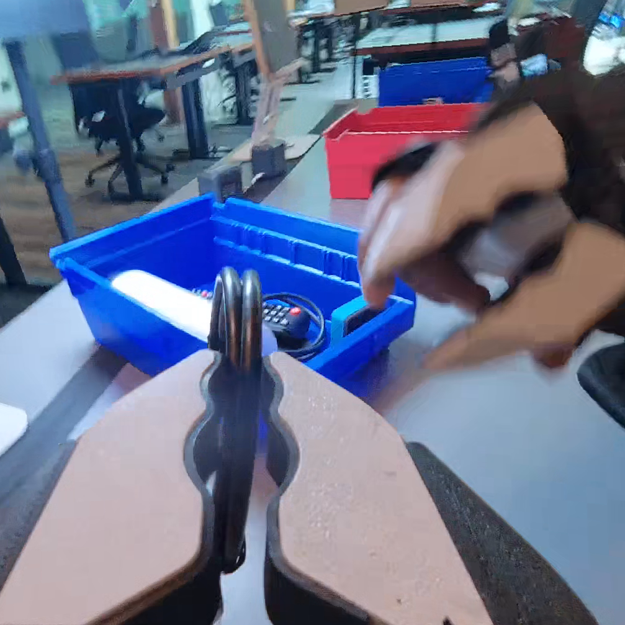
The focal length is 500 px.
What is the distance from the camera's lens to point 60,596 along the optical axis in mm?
57

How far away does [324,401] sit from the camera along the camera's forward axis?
0.106 m

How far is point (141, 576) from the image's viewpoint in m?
0.062

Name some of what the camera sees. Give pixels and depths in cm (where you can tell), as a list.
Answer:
- blue bin (138,313): 40.3 cm
- black cable coil (234,313)
- grey table (583,539): 31.5 cm

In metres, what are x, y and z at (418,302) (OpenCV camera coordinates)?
(0.112, -0.005, 0.581)

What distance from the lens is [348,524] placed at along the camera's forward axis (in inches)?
2.96

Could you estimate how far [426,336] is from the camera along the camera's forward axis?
523mm

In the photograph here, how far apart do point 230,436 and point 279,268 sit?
1.474 feet

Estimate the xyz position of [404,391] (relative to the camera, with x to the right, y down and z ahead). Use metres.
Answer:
(0.077, 0.073, 0.448)

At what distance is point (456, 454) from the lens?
0.380 metres

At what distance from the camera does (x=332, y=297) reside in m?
0.535

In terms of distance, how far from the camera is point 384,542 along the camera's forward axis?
7.3cm
